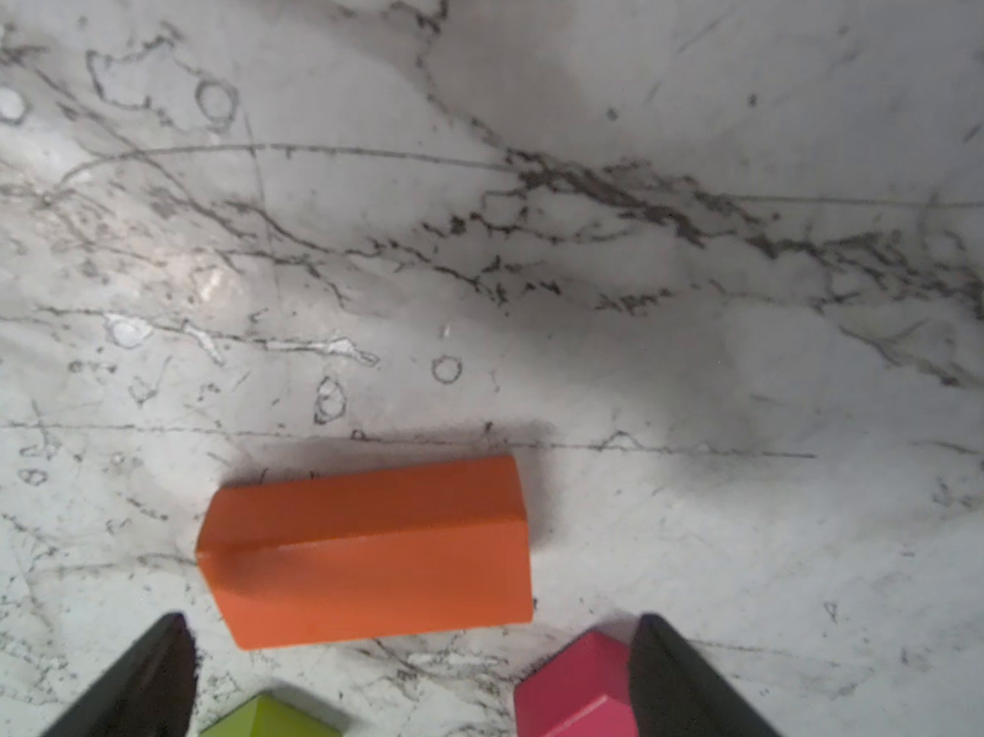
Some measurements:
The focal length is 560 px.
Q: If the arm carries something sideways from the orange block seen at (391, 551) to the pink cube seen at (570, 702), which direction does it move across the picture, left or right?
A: right
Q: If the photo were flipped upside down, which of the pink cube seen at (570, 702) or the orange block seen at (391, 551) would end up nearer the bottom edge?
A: the orange block
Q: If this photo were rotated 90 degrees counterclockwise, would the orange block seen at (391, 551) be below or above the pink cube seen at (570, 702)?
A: below
